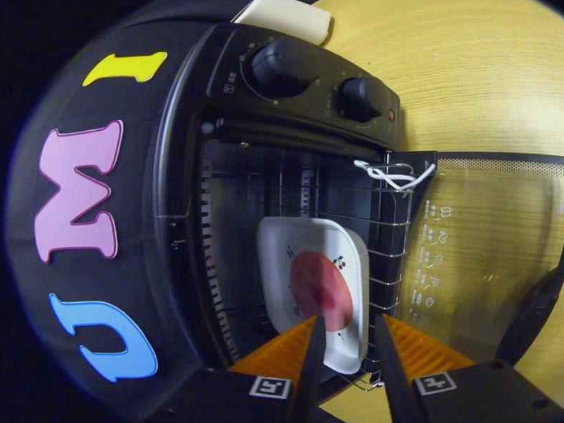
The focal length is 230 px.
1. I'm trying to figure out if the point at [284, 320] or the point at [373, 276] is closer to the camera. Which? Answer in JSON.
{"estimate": "point at [373, 276]"}
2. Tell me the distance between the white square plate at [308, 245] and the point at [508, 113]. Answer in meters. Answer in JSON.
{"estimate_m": 0.218}
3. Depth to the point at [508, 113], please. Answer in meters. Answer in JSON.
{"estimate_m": 0.106}
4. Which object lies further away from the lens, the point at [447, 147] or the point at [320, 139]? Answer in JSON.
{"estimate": "point at [447, 147]"}
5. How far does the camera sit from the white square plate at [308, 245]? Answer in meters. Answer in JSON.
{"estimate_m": 0.183}
